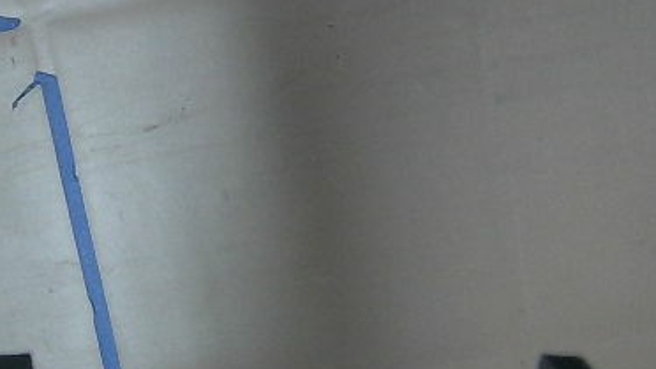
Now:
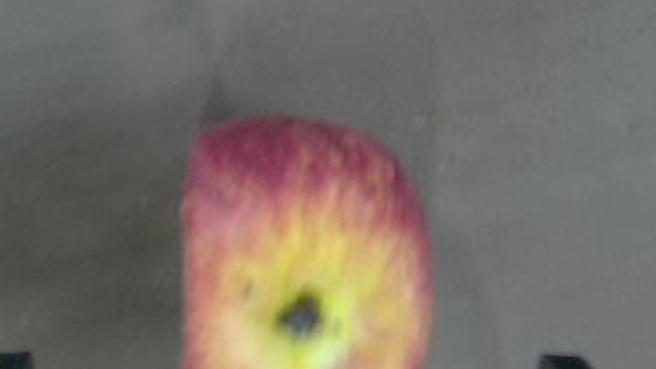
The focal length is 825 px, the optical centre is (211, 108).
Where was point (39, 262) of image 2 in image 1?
out of view
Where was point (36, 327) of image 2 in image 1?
out of view
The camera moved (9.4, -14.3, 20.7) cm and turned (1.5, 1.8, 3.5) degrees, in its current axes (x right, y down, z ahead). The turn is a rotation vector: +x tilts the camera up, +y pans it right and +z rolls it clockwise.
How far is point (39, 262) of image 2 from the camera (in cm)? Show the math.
Same point in image 1: out of view, so can't triangulate
Depth ≈ 23.0 cm
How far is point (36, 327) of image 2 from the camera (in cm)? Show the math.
Same point in image 1: out of view, so can't triangulate
Depth ≈ 23.4 cm
